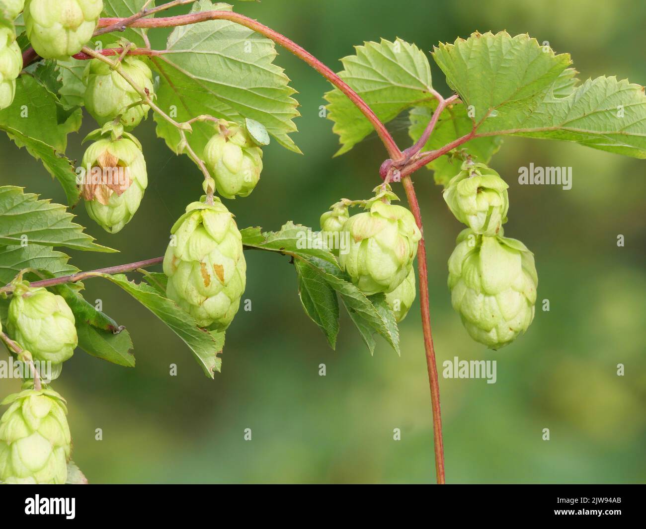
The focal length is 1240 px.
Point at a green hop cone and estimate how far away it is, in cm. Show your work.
Pixel: (206, 264)
Edges: (201, 202), (210, 327)
Apparent span = sqrt((210 - 201)^2 + (327 - 202)^2) = 125 px
Physical span ≈ 3.5 cm
Depth = focal length * physical span / apparent span = 1240 * 3.5 / 125 = 34.7 cm
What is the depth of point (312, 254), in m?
0.382
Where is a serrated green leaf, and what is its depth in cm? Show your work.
Pixel: (176, 323)
Edges: (104, 274), (221, 361)
Apparent span = sqrt((221 - 104)^2 + (361 - 274)^2) = 146 px
Physical span ≈ 4.4 cm
Depth = focal length * physical span / apparent span = 1240 * 4.4 / 146 = 37.4 cm
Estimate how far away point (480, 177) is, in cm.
38.4
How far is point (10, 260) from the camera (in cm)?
37.5
